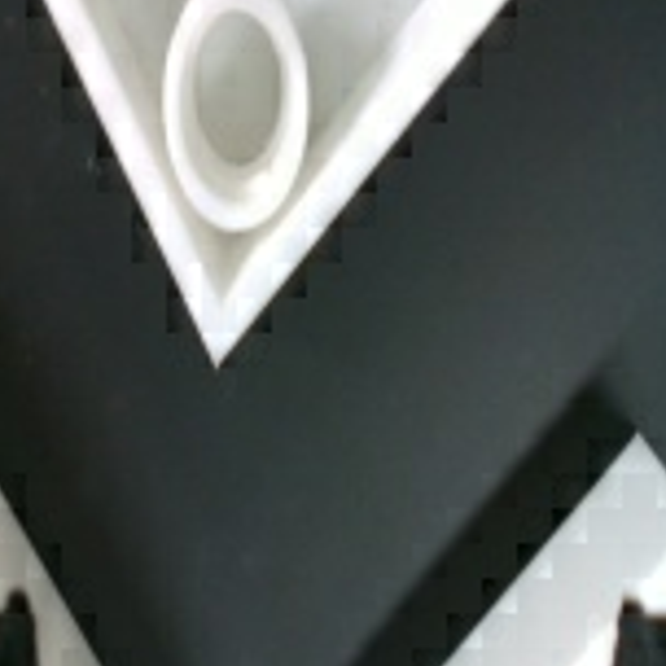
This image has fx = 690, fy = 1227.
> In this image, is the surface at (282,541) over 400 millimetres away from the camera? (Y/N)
N
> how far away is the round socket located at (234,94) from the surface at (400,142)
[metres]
0.045 metres
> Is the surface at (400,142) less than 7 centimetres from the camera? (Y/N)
N
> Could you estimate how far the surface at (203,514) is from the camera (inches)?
7.8 inches
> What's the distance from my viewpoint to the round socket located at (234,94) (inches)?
6.9 inches
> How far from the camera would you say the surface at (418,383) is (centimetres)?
19.9 centimetres
